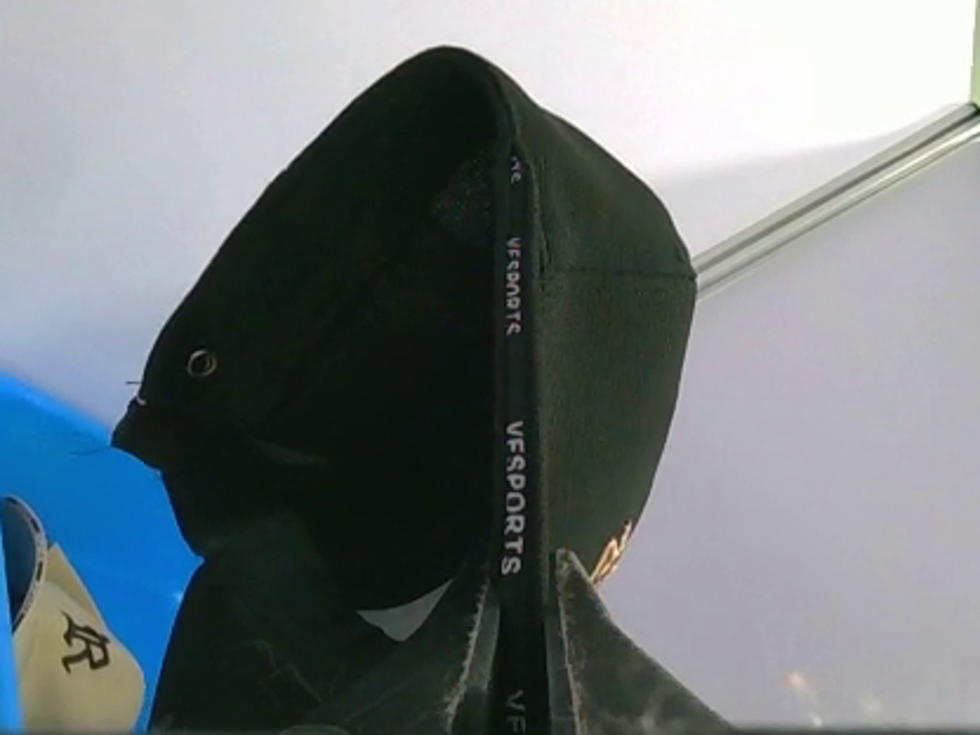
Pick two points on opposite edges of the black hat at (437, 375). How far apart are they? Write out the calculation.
Actual span ~ 10.8 cm
Opposite edges: (313, 542), (604, 153)
Span in pixels = sqrt((604 - 313)**2 + (542 - 153)**2) = 486 px
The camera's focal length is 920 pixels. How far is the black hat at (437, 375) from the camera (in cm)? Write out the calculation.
Distance from the camera = focal length * actual span / span in pixels = 920 * 10.8 / 486 = 20.4 cm
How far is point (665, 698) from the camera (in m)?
0.089
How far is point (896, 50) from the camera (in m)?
0.815
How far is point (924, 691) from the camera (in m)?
0.776
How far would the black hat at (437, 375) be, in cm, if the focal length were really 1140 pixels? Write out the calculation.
Distance from the camera = focal length * actual span / span in pixels = 1140 * 10.8 / 486 = 25.3 cm
